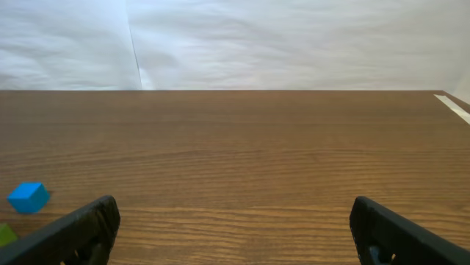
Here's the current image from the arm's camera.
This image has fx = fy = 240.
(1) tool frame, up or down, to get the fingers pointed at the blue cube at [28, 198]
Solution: down
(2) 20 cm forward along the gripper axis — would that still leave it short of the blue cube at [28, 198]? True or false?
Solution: false
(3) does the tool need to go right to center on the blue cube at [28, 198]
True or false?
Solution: false
